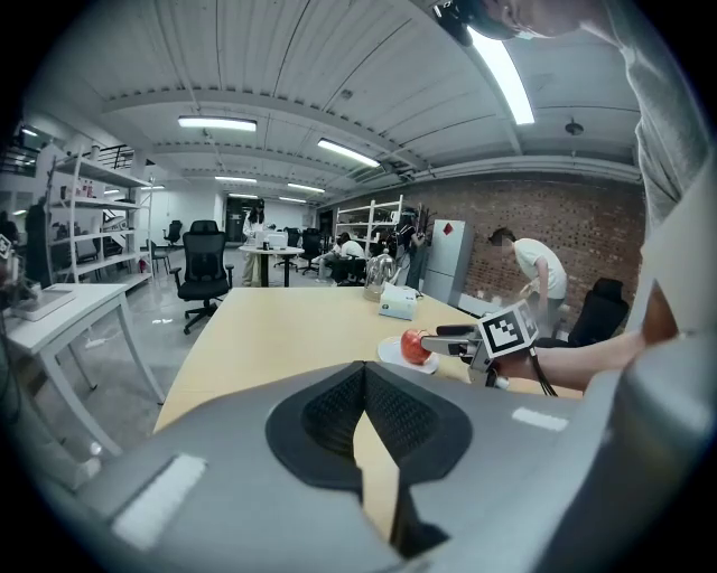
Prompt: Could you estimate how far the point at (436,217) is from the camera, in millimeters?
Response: The depth is 3063 mm.

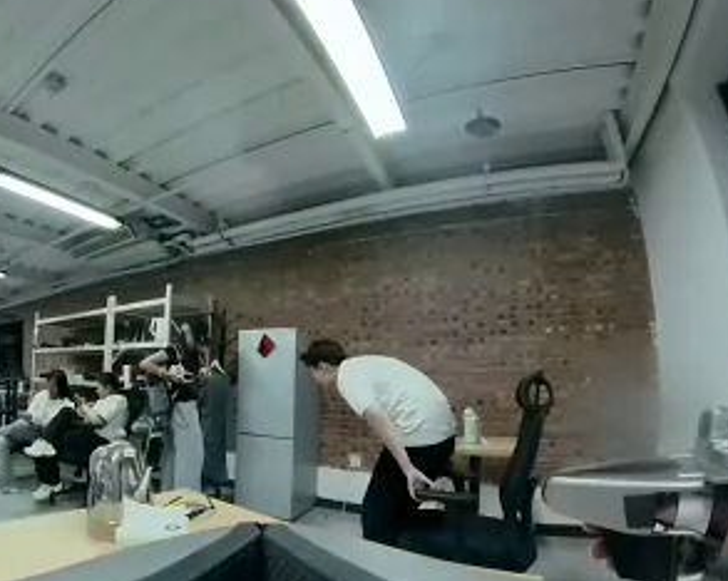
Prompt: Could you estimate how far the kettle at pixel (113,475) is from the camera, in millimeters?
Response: The depth is 597 mm.

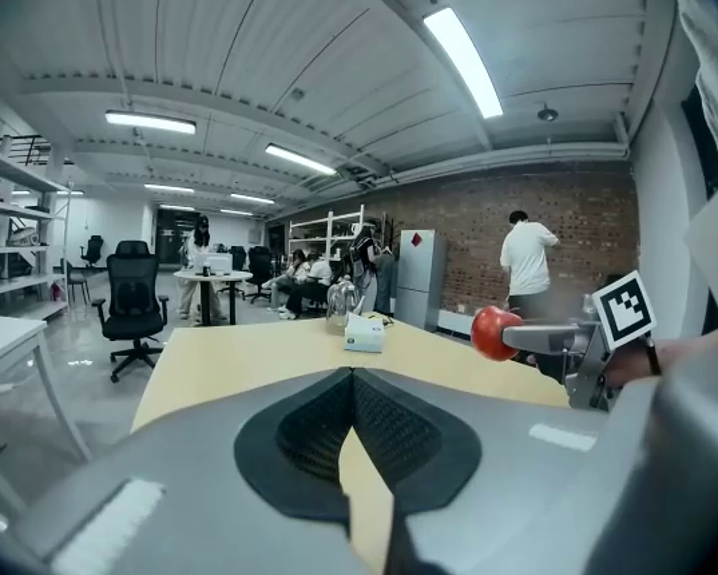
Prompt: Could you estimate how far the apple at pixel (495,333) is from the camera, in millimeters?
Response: The depth is 232 mm.

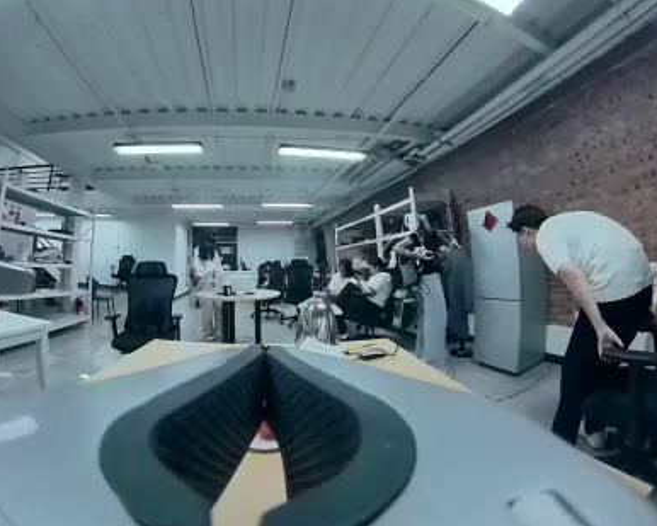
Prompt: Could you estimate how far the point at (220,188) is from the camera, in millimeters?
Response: The depth is 4317 mm.

